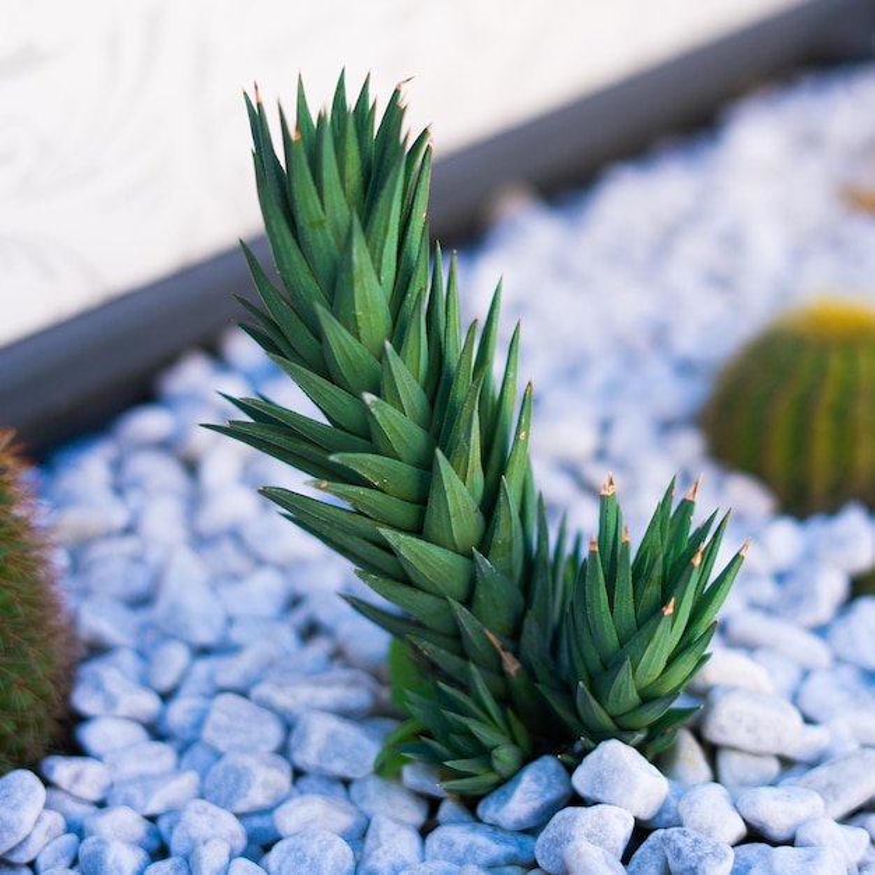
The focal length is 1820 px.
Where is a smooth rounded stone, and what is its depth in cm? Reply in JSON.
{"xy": [319, 693], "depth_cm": 55.0}
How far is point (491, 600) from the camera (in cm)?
49.8
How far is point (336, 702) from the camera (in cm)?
55.0
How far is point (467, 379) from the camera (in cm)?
47.9
